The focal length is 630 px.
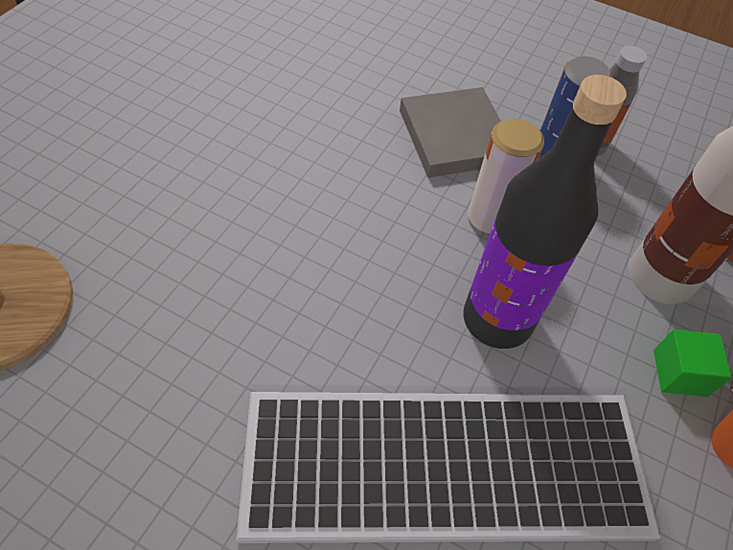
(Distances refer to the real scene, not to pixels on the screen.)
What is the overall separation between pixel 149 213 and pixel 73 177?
0.354 feet

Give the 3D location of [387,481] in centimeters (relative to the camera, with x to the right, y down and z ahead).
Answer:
(1.8, 17.9, 55.1)

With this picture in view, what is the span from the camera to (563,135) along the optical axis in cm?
44.7

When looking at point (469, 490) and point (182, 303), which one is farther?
point (182, 303)

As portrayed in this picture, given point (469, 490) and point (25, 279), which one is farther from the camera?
point (25, 279)

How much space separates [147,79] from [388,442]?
58.0 cm

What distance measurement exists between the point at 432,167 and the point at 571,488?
1.270 feet

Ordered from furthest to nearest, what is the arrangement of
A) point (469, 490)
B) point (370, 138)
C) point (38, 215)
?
point (370, 138) → point (38, 215) → point (469, 490)

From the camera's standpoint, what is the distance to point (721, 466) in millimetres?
590

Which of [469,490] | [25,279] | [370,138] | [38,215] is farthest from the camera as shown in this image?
[370,138]

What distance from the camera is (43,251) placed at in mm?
663

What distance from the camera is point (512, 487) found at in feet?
1.810

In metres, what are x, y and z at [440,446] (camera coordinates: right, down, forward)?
(0.066, 0.154, 0.568)

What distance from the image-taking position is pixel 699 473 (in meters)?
0.585

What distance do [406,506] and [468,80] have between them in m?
0.584

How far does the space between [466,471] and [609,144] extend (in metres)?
0.474

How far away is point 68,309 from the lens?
2.080ft

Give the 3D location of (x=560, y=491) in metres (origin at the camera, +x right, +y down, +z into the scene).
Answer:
(0.169, 0.188, 0.552)

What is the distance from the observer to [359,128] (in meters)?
0.810

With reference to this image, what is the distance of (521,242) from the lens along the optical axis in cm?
50.9

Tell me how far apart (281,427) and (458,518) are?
0.565 ft

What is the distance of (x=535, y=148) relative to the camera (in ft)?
2.033
